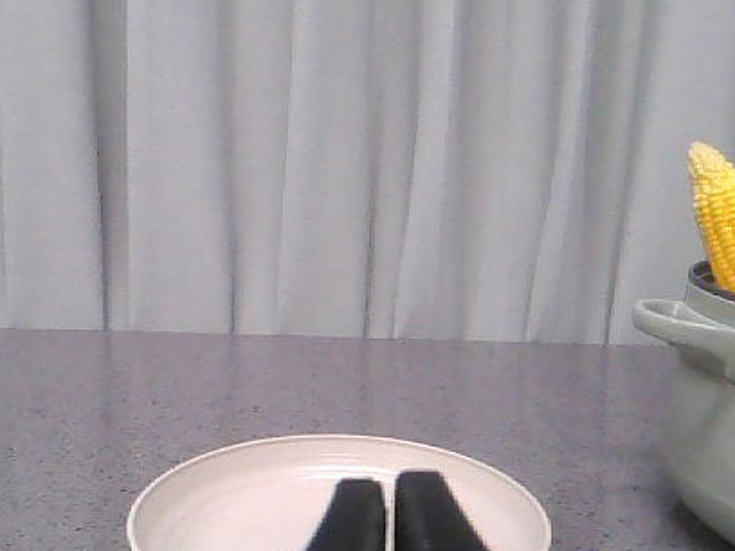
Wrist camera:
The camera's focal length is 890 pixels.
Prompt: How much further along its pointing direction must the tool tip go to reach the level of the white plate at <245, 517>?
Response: 28.3 centimeters

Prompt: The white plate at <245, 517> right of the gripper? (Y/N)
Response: N

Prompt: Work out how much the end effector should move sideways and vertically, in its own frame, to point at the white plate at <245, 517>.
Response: 6.7 centimeters to the left / 19.4 centimeters down

